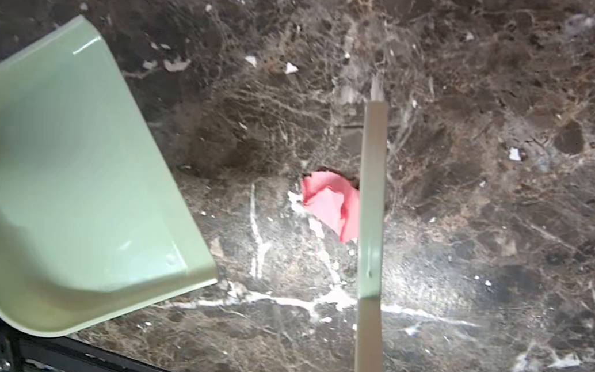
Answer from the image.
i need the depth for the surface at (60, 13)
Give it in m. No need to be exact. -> It's roughly 0.33 m from the lens.
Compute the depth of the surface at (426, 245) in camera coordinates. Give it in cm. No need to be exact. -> Roughly 25 cm.
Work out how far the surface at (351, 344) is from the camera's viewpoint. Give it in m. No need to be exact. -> Looks like 0.28 m.
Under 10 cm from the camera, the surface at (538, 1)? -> No.
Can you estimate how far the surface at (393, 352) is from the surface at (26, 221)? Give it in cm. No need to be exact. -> ~24 cm
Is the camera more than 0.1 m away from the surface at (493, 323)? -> Yes.
